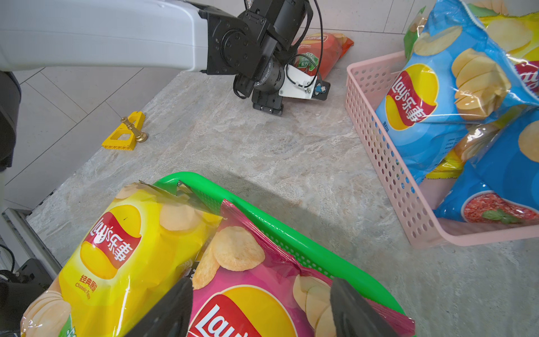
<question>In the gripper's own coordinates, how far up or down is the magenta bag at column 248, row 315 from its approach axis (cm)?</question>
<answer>7.9 centimetres down</answer>
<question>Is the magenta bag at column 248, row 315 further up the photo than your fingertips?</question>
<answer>no</answer>
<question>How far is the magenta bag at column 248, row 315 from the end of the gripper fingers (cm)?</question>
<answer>8.6 centimetres</answer>
